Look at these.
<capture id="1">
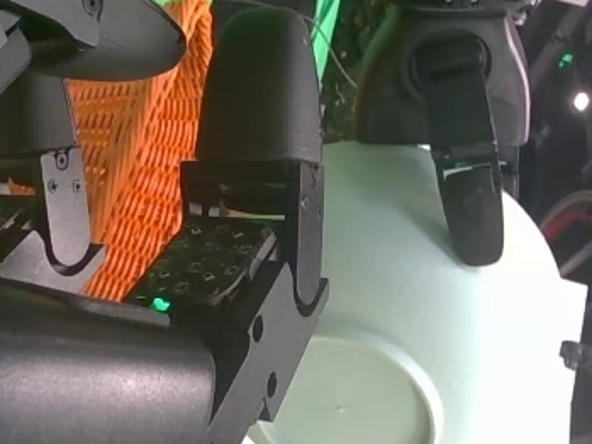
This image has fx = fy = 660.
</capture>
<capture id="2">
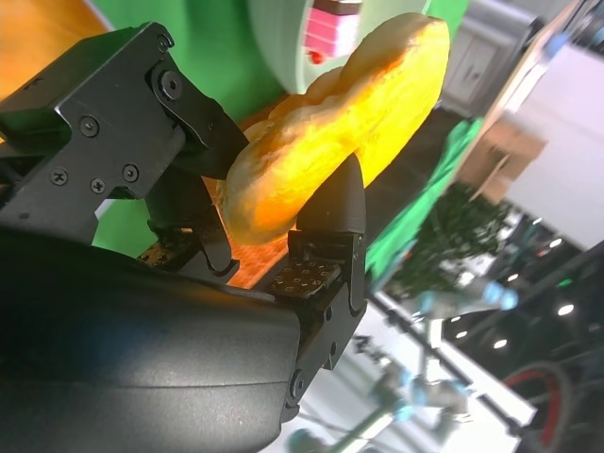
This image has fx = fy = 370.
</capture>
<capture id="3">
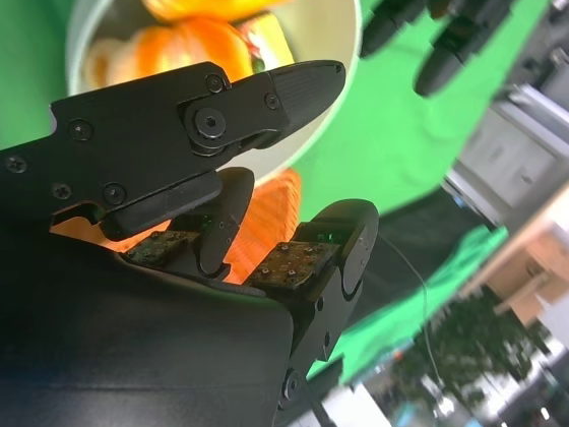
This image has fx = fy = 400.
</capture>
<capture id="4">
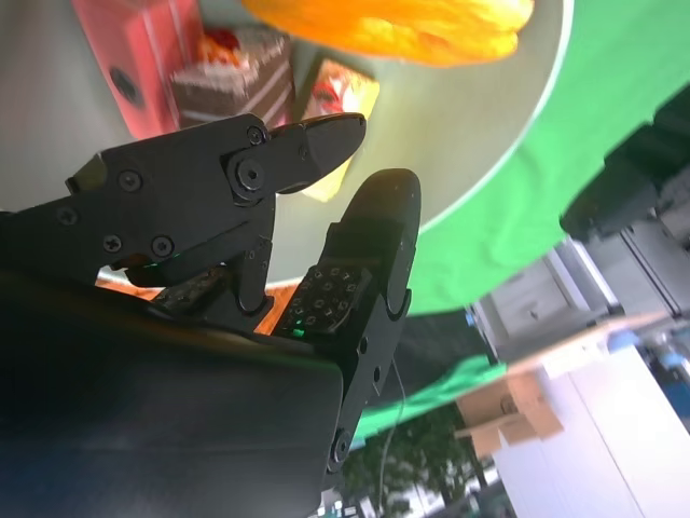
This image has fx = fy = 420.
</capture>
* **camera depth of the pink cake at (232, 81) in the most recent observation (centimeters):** 16.7
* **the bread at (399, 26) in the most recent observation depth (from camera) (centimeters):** 15.7
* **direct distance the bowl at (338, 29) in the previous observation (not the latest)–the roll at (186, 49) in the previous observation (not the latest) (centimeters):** 12.5
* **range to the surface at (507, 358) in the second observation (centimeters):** 581.6
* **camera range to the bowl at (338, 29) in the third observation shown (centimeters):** 29.3
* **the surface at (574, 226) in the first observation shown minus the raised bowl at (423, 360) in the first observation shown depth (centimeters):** 573.7
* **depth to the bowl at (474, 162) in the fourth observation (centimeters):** 20.4
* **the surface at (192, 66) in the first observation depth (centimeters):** 49.1
